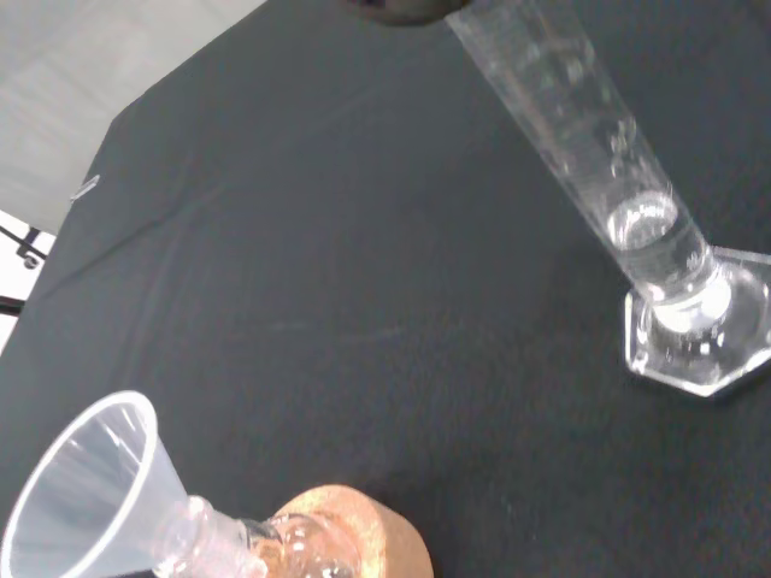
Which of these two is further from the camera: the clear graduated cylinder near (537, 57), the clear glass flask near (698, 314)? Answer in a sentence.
The clear glass flask is the more distant one.
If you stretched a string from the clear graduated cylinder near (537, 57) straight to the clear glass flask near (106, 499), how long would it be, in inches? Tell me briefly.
Looks like 7.2 in.
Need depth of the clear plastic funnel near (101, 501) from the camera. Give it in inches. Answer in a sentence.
Its depth is about 9.1 in.
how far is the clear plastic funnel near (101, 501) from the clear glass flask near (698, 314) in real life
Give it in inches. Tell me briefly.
Close to 7.9 in.
